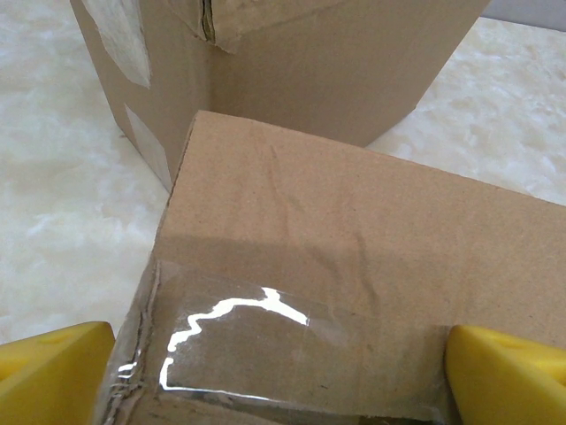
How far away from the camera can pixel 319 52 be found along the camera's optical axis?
130 millimetres

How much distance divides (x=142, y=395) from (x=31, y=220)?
208 millimetres

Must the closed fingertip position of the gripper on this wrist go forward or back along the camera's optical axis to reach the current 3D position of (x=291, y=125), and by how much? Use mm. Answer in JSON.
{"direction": "forward", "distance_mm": 72}

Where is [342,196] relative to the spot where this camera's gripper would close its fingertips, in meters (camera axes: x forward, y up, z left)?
(0.004, 0.040, -0.018)

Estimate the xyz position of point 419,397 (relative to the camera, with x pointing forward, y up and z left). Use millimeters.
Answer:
(85, -45, -35)

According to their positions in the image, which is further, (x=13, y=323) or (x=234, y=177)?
(x=13, y=323)

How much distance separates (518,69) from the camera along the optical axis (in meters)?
0.39

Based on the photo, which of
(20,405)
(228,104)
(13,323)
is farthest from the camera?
(13,323)

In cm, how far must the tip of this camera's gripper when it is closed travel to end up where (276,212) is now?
3.5

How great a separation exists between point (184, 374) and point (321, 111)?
0.455 ft

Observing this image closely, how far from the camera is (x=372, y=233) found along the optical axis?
96 millimetres

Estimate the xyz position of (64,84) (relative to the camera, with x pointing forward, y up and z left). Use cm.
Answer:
(27.7, 10.5, 17.1)

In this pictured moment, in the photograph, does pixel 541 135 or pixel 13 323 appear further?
pixel 541 135

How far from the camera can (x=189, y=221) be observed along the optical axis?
9.1cm

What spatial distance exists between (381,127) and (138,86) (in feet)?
0.65

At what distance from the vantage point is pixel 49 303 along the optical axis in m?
0.21

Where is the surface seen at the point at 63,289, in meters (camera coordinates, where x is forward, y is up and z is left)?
(0.216, -0.046, 0.134)

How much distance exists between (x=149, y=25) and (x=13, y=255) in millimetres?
186

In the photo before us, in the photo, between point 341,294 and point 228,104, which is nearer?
point 341,294

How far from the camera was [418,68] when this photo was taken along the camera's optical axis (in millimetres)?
233

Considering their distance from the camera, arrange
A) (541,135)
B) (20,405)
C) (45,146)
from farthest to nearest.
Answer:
(541,135) → (45,146) → (20,405)

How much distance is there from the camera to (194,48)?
9.9 centimetres

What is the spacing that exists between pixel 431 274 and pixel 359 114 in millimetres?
153

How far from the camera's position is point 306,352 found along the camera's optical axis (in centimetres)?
8.3

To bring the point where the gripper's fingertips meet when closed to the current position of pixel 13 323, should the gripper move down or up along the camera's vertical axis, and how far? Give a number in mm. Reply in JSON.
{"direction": "down", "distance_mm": 30}

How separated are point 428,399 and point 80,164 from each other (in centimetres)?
26.0

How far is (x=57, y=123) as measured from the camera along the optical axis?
0.859ft
